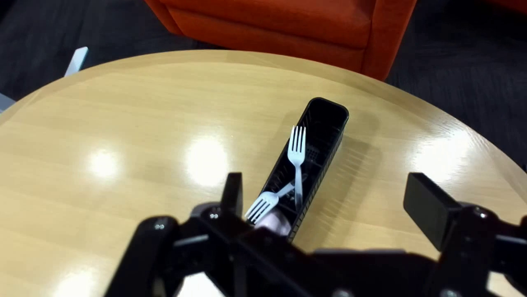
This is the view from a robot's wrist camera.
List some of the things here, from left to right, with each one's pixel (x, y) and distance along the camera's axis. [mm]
- white plastic fork: [266, 201]; 407 mm
- white plastic fork: [296, 152]; 427 mm
- black plastic basket: [324, 120]; 509 mm
- orange armchair: [364, 37]; 763 mm

